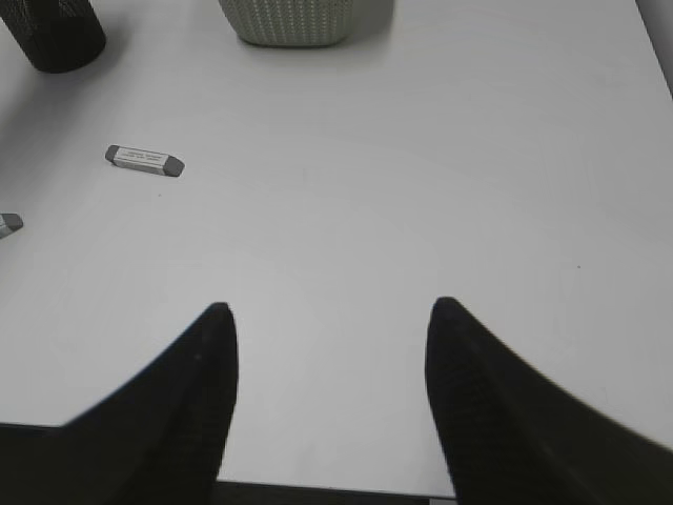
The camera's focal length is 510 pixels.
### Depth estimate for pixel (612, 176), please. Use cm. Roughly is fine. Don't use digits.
Forty-three centimetres

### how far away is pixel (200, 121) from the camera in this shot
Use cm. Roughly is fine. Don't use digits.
Forty-seven centimetres

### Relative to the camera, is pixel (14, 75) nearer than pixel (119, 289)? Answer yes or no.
No

